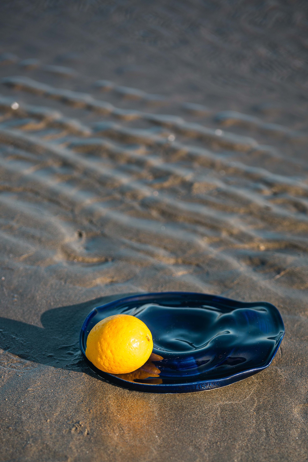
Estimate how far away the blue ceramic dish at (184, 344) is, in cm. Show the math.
Edges: (79, 342), (281, 342)
Real size ≈ 23.1 cm
Size in the image = 281 − 79 = 202 px
Focal length ≈ 890 px
Depth = focal length × real size ÷ size in the image = 890 × 23.1 ÷ 202 = 101.8 cm
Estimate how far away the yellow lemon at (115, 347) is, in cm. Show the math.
Edges: (86, 343), (153, 343)
Real size ≈ 7.1 cm
Size in the image = 153 − 86 = 67 px
Depth = focal length × real size ÷ size in the image = 890 × 7.1 ÷ 67 = 94.3 cm
